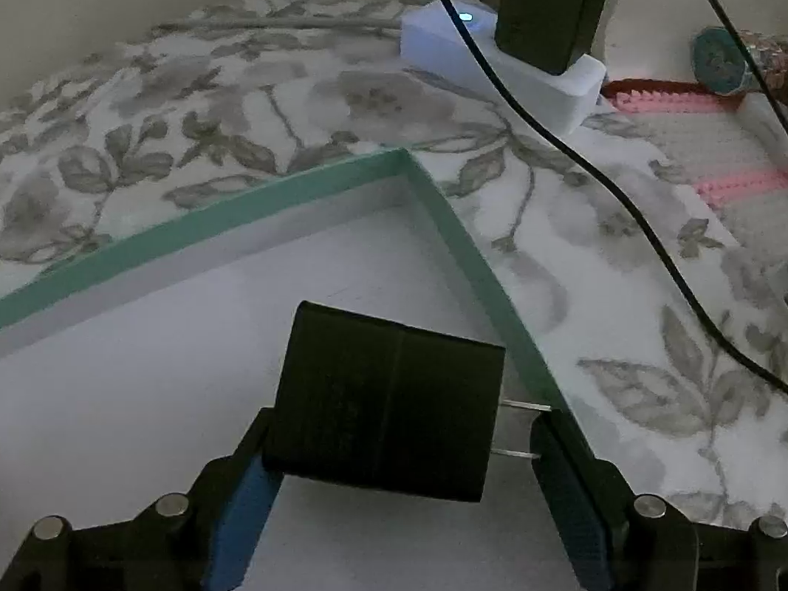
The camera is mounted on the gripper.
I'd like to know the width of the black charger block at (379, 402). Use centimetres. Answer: 4.9 centimetres
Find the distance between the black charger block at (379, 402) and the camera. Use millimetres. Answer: 99 millimetres
